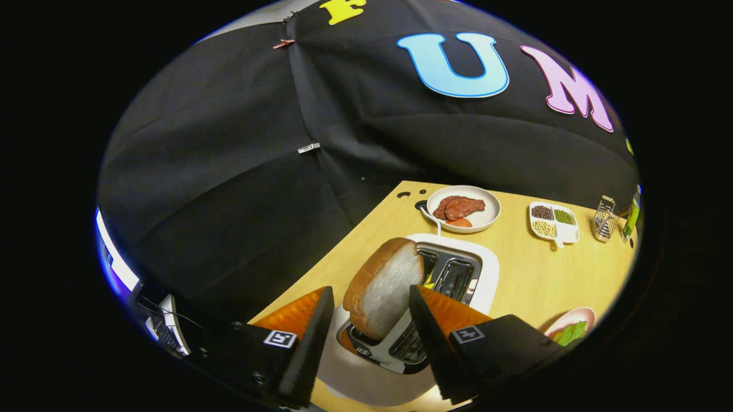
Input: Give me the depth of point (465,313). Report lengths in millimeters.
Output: 86 millimeters.
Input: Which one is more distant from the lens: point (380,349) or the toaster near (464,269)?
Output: The toaster near (464,269).
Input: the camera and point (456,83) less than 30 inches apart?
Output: Yes.
